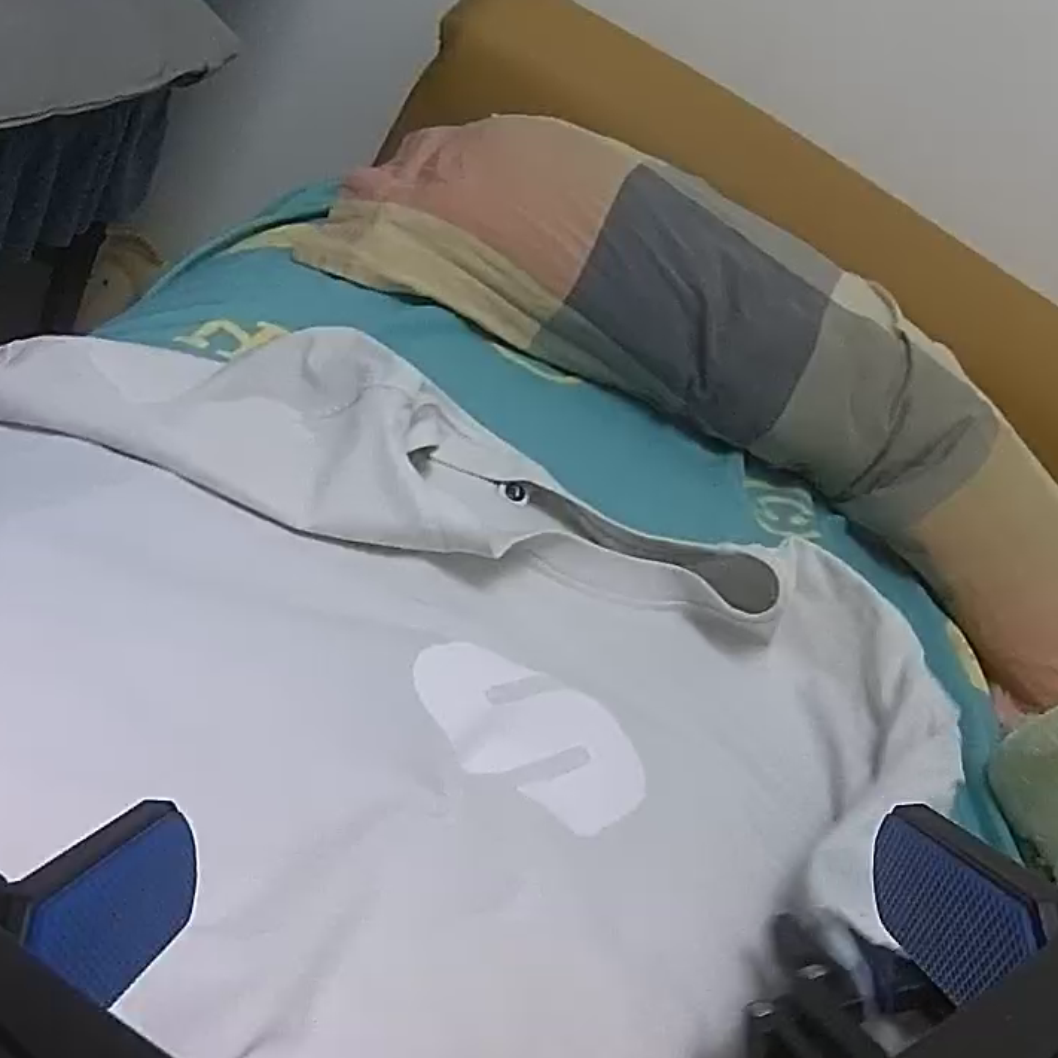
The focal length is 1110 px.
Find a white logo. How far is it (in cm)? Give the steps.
Pixel: (506, 717)
Endpoints: (414, 666), (642, 798)
Apparent size = sqrt((642 - 414)**2 + (798 - 666)**2) = 263 px
Physical size ~ 10.0 cm
Distance from the camera = focal length * physical size / apparent size = 1110 * 10.0 / 263 = 42.2 cm
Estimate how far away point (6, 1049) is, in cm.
6.8
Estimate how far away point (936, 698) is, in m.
0.543
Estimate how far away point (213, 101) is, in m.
1.143
